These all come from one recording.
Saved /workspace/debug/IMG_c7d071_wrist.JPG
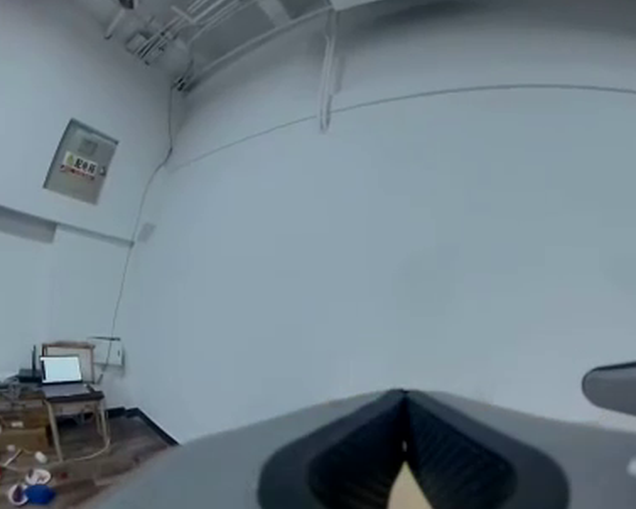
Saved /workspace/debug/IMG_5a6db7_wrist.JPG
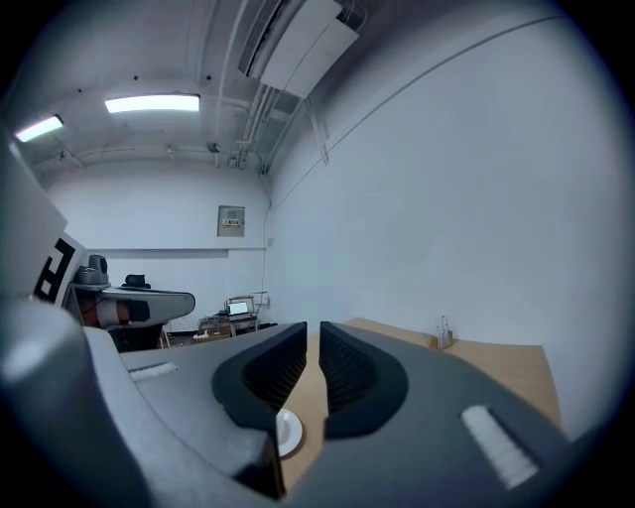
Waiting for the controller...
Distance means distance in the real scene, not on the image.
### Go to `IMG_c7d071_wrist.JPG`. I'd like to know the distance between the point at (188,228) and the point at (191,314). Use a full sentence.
Between the point at (188,228) and the point at (191,314), the distance is 0.55 m.

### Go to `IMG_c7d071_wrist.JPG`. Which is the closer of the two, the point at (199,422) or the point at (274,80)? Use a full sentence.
Out of the point at (199,422) and the point at (274,80), closest to the camera is the point at (199,422).

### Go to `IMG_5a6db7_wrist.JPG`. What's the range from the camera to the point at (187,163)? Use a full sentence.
The point at (187,163) lies at roughly 1.82 m from the camera.

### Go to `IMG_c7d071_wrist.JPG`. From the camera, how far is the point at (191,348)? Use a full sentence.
The range from the camera to the point at (191,348) is 1.42 m.

